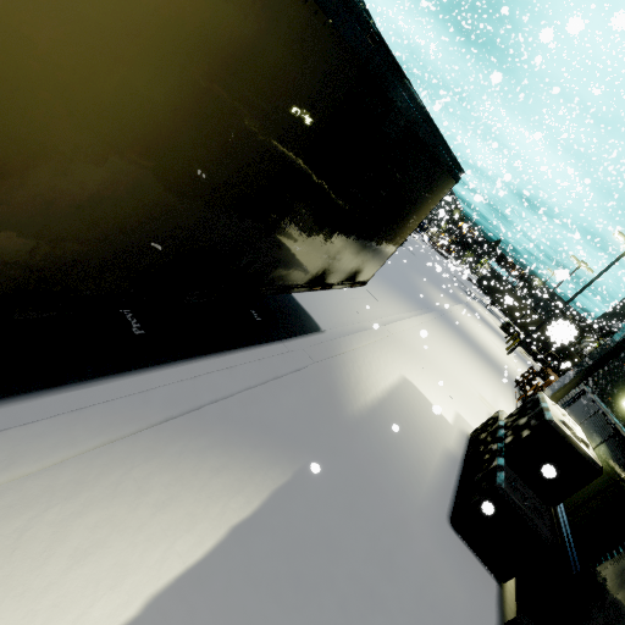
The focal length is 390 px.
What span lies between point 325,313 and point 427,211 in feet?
11.9

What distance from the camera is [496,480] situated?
5.70m

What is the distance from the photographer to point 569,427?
6287mm

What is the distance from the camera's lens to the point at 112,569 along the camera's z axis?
2.65 meters

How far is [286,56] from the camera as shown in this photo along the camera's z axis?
2406 millimetres

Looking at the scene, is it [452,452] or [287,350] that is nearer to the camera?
[287,350]

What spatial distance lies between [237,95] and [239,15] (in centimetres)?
46

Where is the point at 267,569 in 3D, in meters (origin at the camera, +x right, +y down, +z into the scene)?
(-0.36, 2.11, 3.38)

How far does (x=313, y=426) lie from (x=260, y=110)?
3.96m

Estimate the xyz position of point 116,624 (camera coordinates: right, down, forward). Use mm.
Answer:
(-1161, 1844, 2467)

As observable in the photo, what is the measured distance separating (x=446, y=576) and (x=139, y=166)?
5464 mm

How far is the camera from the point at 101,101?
1896mm

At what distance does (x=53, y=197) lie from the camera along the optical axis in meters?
2.12

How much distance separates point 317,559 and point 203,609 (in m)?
1.28

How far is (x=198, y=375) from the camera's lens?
452 centimetres

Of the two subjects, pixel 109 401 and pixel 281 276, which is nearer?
pixel 109 401

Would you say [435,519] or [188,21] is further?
[435,519]

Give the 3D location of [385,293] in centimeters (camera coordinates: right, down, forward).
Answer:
(304, -83, 1616)

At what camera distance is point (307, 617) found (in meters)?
3.31

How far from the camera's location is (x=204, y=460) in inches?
147

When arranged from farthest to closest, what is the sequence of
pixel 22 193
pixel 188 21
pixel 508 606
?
pixel 508 606, pixel 22 193, pixel 188 21

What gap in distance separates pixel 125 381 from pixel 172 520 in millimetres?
1505

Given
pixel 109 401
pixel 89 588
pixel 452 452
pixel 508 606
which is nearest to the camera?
pixel 89 588
